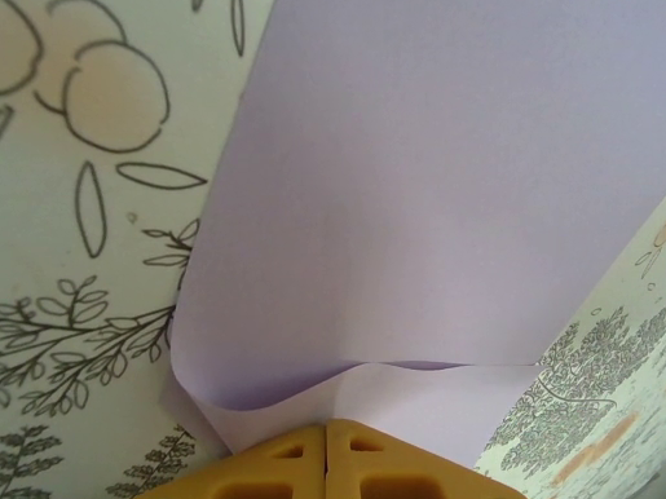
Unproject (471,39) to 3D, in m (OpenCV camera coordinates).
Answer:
(0.017, -0.026, 0.063)

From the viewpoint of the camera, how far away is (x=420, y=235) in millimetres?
78

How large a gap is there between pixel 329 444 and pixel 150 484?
0.027 meters

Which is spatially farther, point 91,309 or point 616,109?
point 616,109

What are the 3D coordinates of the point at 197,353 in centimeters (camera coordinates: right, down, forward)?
(-1.7, 1.3, 6.4)

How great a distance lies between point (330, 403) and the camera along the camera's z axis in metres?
0.089

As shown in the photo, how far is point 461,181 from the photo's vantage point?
0.253 ft

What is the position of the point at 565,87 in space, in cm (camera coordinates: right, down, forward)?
(3.6, -2.5, 8.0)

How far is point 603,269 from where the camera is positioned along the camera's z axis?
132mm

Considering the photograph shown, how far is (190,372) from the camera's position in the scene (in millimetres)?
65

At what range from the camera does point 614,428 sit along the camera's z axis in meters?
0.271

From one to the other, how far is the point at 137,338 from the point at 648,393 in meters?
0.292

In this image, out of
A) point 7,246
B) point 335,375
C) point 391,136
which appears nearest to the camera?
point 7,246

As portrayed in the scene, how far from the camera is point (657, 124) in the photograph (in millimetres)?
106

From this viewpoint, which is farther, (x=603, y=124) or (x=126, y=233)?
(x=603, y=124)

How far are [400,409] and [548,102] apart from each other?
0.065 metres

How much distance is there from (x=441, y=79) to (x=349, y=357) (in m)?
0.046

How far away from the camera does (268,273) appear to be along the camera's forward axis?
2.52 inches

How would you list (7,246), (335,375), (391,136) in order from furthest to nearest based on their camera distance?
1. (335,375)
2. (391,136)
3. (7,246)

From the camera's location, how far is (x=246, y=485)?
7.0 cm

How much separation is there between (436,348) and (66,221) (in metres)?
0.075

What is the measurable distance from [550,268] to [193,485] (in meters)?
0.085
